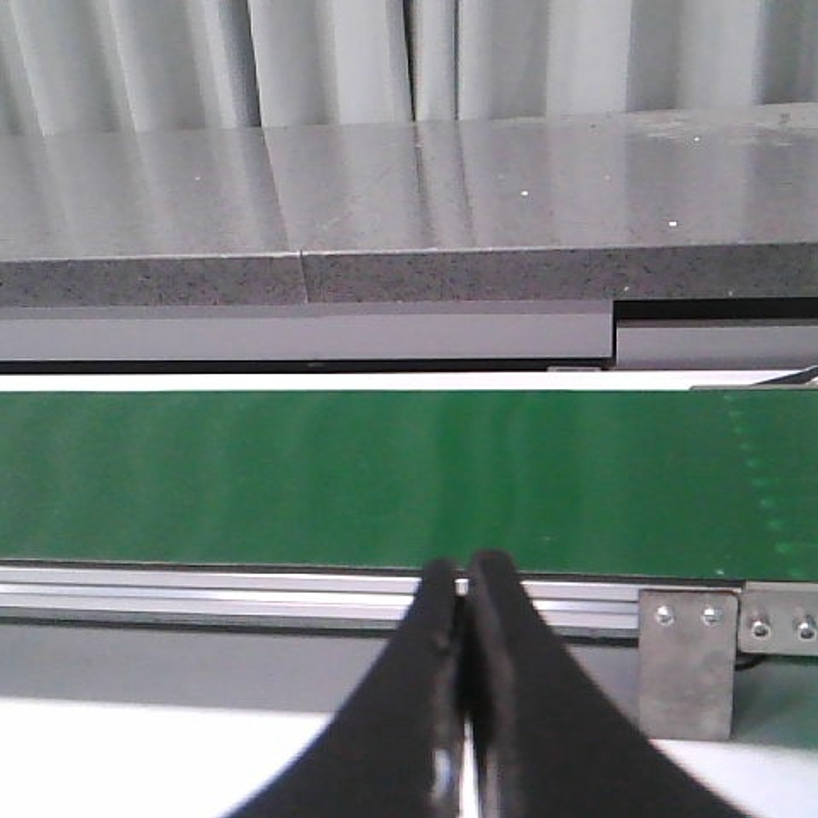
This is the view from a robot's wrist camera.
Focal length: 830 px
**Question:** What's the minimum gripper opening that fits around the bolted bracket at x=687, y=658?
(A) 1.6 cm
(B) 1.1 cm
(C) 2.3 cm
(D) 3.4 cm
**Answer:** D

